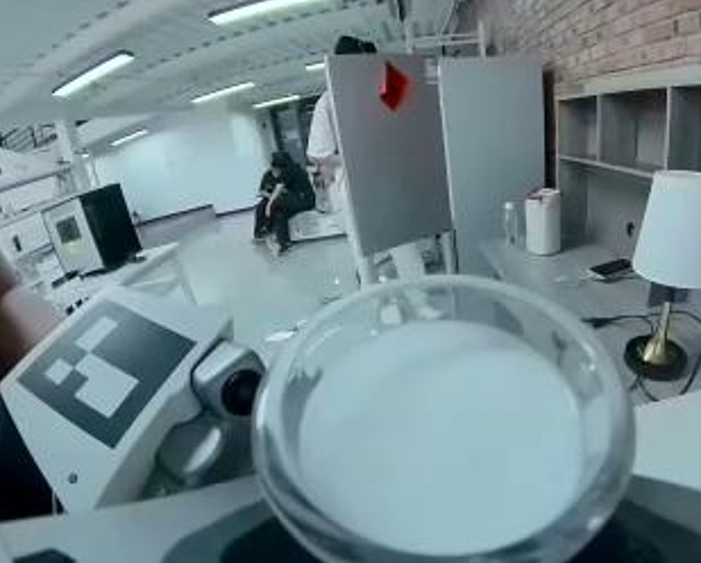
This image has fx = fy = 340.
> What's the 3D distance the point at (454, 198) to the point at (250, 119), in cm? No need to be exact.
474 centimeters
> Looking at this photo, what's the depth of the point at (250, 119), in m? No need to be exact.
5.25 meters
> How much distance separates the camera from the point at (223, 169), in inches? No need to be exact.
220 inches
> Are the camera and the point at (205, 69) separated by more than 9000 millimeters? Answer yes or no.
no
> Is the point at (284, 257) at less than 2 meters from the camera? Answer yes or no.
no
